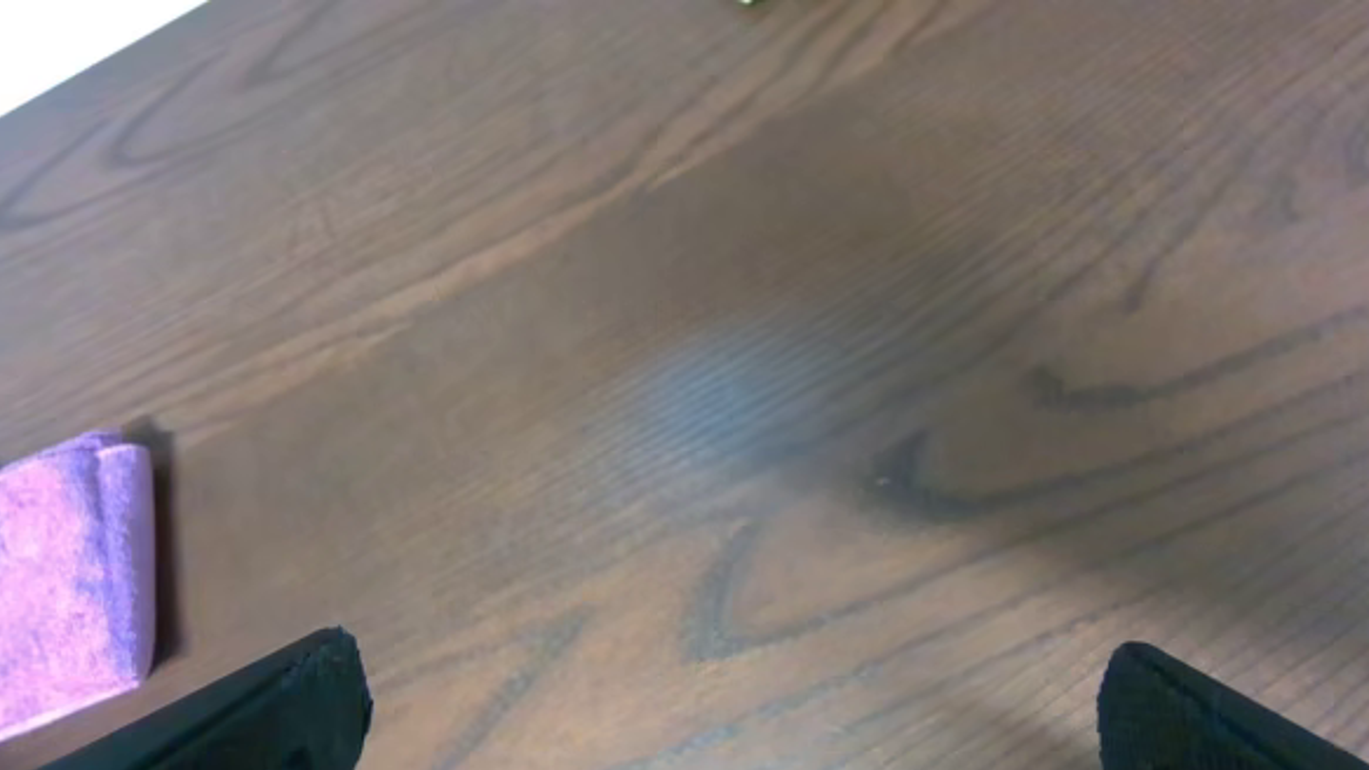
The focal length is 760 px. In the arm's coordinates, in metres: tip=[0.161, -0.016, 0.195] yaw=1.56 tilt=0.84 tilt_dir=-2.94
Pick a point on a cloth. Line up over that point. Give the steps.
Cloth: at (66, 501)
Where the gripper would land: (856, 721)
Gap right in the picture ≈ -0.355 m
Gap up in the picture ≈ 0.092 m
Picture right, in the arm's axes = (cos(yaw), sin(yaw)) = (cos(1.56), sin(1.56)) = (0.011, 1.000)
Picture up, in the arm's axes = (-sin(yaw), cos(yaw)) = (-1.000, 0.011)
Move = gap right · picture right + gap up · picture up = -0.355 · (0.011, 1.000) + 0.092 · (-1.000, 0.011) = (-0.096, -0.354) m
Goal = tip + move = (0.161, -0.016) + (-0.096, -0.354) = (0.065, -0.370) m
Distance to move = √((-0.096)² + (-0.354)²) = 0.367 m
Lined up already (within 0.02 m)? 0.367 ≥ 0.02, so no
